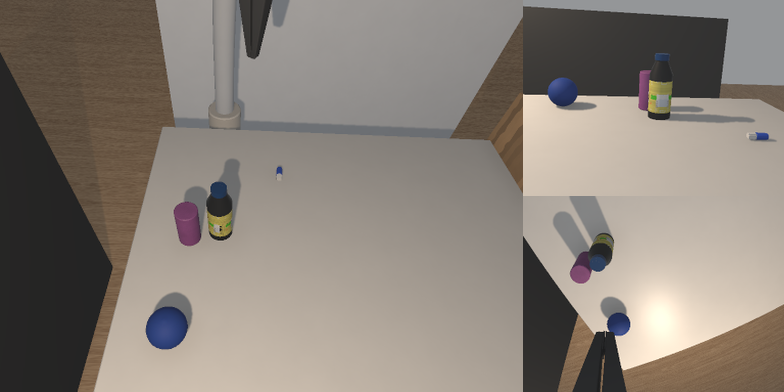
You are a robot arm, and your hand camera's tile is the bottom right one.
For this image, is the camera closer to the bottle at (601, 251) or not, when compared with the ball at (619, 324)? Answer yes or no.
yes
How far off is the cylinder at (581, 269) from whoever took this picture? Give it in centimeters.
42.1
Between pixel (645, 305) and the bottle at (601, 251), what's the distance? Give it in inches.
10.0
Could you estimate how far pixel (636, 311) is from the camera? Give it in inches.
23.8
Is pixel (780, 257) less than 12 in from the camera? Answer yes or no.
no
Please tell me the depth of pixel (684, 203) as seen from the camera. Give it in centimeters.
46.2
